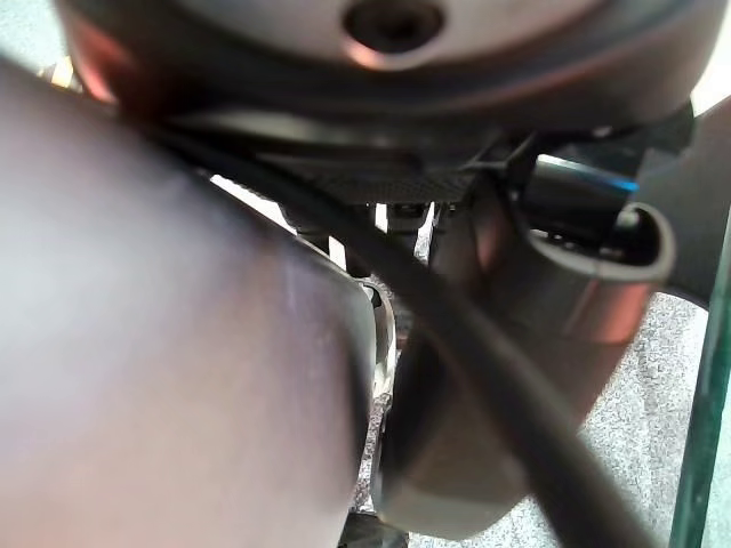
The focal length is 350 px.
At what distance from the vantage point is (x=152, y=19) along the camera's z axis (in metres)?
0.04

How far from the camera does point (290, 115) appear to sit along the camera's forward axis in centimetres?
5.4

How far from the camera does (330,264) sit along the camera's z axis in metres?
0.09

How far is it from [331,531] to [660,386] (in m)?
0.66

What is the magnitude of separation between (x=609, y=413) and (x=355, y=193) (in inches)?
24.44

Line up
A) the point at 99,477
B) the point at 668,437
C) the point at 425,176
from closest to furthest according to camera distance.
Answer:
the point at 99,477
the point at 425,176
the point at 668,437

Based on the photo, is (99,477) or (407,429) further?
(407,429)

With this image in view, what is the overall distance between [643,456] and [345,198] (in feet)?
2.21

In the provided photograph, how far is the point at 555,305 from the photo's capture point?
5.3cm

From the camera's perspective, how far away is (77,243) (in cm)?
4.0

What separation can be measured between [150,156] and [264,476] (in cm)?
5.6

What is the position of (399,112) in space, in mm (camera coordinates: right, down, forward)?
(2, -27, 53)

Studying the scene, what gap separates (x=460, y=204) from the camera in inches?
2.72

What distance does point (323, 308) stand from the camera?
0.255 feet

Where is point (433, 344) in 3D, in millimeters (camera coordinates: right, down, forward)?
(9, 10, 64)

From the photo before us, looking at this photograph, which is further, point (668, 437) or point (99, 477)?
point (668, 437)

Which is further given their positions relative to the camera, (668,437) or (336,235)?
(668,437)

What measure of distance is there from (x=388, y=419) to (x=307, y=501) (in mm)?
27

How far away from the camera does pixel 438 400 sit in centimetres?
7.0

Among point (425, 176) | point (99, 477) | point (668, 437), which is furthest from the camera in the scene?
point (668, 437)

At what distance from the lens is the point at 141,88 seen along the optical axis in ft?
0.17

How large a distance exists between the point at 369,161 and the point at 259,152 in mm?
19

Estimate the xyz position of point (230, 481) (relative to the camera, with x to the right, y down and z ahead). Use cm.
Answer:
(-2.6, 3.1, 5.8)
